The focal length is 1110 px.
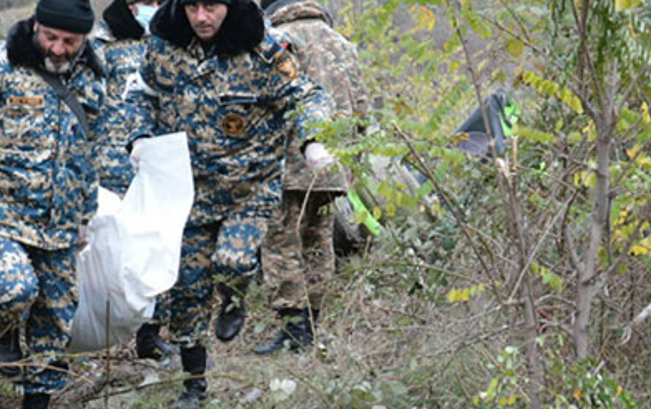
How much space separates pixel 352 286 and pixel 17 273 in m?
1.27

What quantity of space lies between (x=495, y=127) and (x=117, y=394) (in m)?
2.99

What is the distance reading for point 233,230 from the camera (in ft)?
14.9

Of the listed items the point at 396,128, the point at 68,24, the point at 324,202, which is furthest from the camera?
the point at 324,202

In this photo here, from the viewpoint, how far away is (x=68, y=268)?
13.7 ft

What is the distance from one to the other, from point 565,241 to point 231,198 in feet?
6.08

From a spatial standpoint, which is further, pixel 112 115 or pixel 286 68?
pixel 112 115

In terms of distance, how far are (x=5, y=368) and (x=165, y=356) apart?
4.14 ft

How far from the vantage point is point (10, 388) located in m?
4.35

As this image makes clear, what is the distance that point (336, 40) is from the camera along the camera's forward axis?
5.63m

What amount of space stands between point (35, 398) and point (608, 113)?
8.09 ft

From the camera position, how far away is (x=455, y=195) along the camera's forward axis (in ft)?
14.1

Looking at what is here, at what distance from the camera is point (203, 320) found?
460 centimetres

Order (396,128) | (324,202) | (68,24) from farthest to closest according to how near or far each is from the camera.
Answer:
(324,202) → (68,24) → (396,128)

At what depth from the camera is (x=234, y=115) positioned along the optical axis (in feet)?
14.8

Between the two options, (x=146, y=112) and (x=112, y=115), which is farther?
(x=112, y=115)

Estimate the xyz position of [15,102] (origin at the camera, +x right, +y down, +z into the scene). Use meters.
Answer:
(-1.13, -0.37, 4.02)

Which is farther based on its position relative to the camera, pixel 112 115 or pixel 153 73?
pixel 112 115

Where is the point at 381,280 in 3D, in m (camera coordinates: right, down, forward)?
(0.22, 0.30, 4.48)

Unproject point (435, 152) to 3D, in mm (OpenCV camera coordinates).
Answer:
(275, -131, 2794)

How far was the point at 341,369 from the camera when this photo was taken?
13.7 feet

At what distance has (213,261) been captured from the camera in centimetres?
455

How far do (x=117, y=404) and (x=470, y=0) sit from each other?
8.35ft
